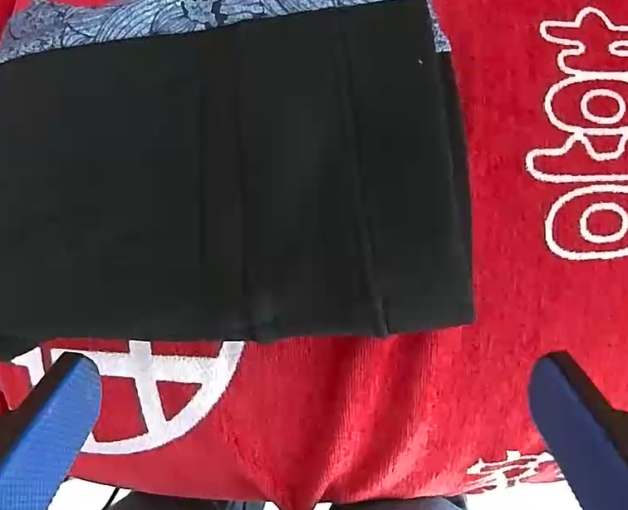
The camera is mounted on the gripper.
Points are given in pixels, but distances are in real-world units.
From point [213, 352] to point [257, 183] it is 0.126 meters.
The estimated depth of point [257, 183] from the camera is 0.238 meters.
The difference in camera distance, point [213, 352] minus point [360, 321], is 0.084 meters.
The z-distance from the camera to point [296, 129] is 0.235 meters.
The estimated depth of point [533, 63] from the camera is 0.292 meters.
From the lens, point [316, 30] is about 0.233 meters away.
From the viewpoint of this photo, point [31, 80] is 0.251 meters away.
